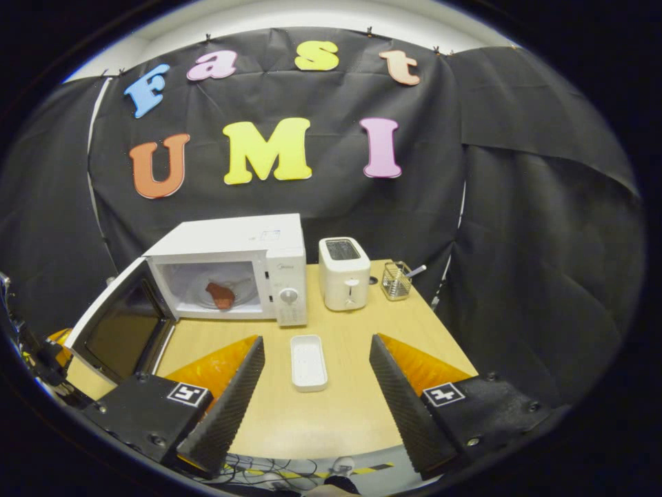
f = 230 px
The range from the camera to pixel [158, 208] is 74 centimetres.
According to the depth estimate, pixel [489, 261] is 80 centimetres from the camera.
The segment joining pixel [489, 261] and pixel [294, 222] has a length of 85 centimetres.
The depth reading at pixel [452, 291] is 110 centimetres.
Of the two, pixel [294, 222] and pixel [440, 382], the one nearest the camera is pixel [440, 382].
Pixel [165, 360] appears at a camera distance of 37 centimetres.
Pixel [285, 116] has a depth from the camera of 76 centimetres.
